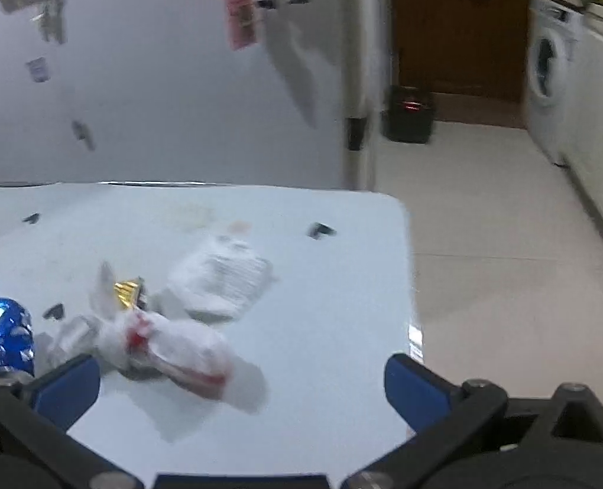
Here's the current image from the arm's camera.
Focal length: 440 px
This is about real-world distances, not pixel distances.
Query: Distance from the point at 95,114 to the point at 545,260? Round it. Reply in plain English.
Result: approx 1.57 m
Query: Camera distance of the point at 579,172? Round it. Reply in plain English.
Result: Depth: 1.77 m.
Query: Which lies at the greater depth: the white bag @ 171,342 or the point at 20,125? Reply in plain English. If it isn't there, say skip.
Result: Looks like the point at 20,125.
